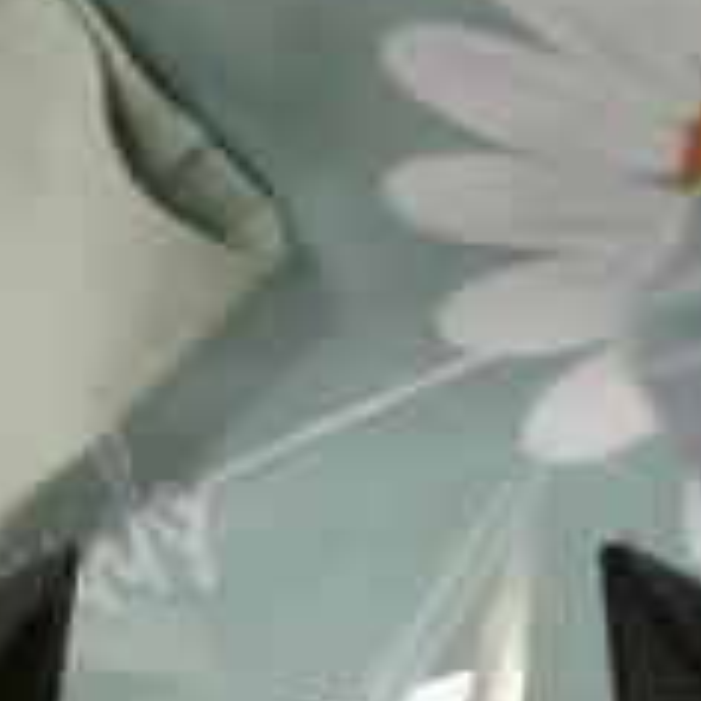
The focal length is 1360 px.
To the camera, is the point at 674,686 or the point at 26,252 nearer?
the point at 674,686

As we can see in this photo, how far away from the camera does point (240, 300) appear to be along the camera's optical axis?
232 mm

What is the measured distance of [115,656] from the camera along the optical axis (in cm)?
30.2

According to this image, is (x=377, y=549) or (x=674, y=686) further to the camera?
(x=377, y=549)

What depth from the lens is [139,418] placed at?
261 mm

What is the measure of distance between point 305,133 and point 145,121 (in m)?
0.030

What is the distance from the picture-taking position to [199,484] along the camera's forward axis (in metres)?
0.263

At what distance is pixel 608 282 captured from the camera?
0.203 metres

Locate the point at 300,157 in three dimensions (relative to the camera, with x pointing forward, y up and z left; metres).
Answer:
(0.212, 0.030, 0.008)

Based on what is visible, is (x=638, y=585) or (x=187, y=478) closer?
(x=638, y=585)

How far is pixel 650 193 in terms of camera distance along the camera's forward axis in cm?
19.3

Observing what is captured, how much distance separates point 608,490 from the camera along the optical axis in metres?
0.223

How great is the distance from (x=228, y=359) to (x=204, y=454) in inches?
0.96

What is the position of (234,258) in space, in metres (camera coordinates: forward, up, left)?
(0.224, 0.015, 0.019)

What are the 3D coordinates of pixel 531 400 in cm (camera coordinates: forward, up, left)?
(22.1, -0.8, -2.9)

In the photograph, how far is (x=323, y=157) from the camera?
0.210 metres

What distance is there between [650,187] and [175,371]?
0.098m

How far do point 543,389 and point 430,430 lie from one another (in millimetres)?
24

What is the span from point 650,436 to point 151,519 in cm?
10.7

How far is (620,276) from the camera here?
201 millimetres
